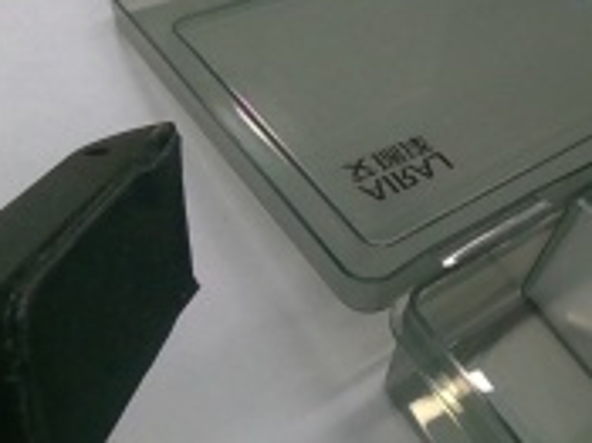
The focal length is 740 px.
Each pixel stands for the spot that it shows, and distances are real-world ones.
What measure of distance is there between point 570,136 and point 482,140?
0.030 meters

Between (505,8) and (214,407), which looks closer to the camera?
(214,407)

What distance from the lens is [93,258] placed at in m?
0.080

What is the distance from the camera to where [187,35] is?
227mm

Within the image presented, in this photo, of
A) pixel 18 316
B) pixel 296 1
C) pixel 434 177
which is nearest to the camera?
pixel 18 316

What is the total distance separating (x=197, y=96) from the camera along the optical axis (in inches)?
7.79

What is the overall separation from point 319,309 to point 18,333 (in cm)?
12.0

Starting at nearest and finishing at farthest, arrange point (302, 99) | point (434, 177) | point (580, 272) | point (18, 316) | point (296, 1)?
point (18, 316) < point (580, 272) < point (434, 177) < point (302, 99) < point (296, 1)

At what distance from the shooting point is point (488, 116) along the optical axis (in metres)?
0.217

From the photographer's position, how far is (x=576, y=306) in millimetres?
171

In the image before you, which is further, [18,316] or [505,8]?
[505,8]

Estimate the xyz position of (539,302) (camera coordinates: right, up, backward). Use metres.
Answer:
(0.062, -0.021, -0.183)

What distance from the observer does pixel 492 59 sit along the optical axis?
235mm

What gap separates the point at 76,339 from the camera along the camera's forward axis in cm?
7.7

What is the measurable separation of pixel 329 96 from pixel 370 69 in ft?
0.068

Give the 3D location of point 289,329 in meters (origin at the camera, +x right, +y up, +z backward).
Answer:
(-0.001, -0.025, -0.180)

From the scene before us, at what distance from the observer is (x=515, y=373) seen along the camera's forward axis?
0.177 m

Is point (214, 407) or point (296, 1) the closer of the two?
point (214, 407)

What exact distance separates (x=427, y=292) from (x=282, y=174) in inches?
2.26

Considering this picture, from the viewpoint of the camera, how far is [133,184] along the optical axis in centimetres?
8.8

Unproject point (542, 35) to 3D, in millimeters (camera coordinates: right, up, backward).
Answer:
(87, 66, -245)
